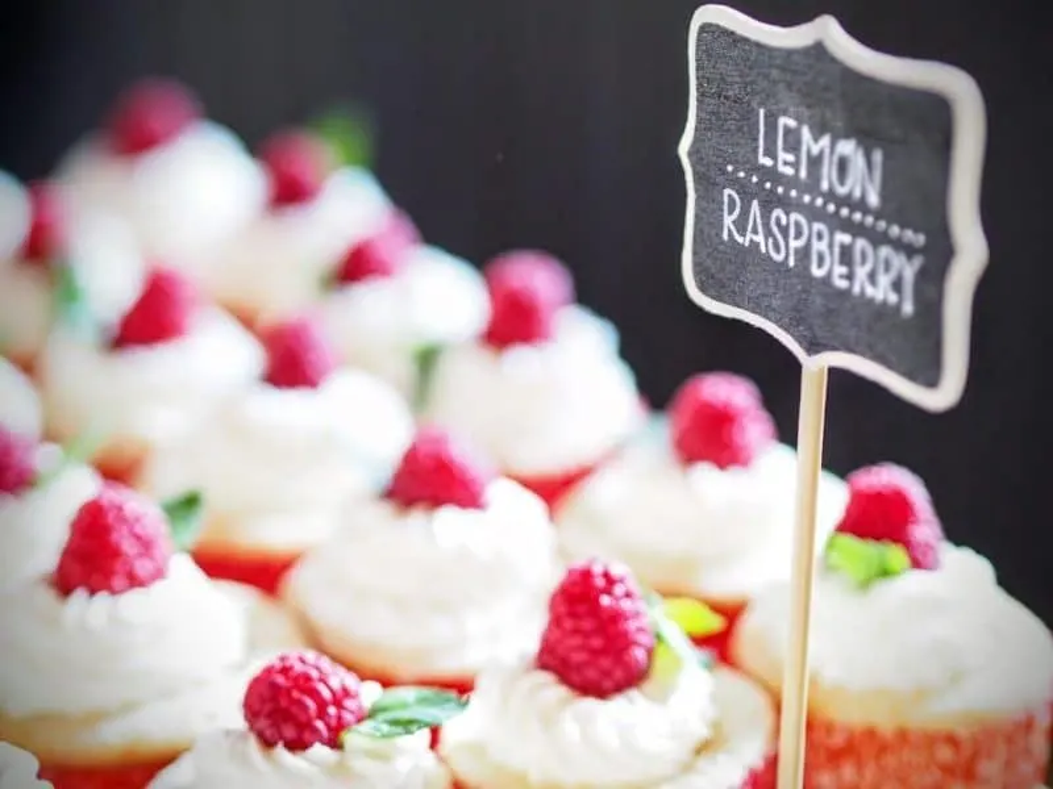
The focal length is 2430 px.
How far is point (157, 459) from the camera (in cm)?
53.9
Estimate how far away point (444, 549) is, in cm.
48.2
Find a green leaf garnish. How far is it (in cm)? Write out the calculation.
Pixel: (408, 712)
Edges: (344, 733), (465, 698)
Span in pixels = √((465 - 344)² + (733 - 698)²) = 126 px
Actual span ≈ 2.3 cm
Depth = focal length × actual span / span in pixels = 2430 × 2.3 / 126 = 44.4 cm
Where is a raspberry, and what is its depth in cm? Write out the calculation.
Pixel: (598, 631)
Edges: (596, 697), (598, 562)
Span in pixels = √((598 - 596)² + (697 - 562)²) = 135 px
Actual span ≈ 2.4 cm
Depth = focal length × actual span / span in pixels = 2430 × 2.4 / 135 = 43.2 cm
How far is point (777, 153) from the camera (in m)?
0.39
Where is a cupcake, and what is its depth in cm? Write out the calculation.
Pixel: (699, 499)
Edges: (562, 546), (831, 475)
Span in pixels = √((831 - 562)² + (546 - 475)²) = 278 px
Actual span ≈ 5.8 cm
Depth = focal length × actual span / span in pixels = 2430 × 5.8 / 278 = 50.7 cm
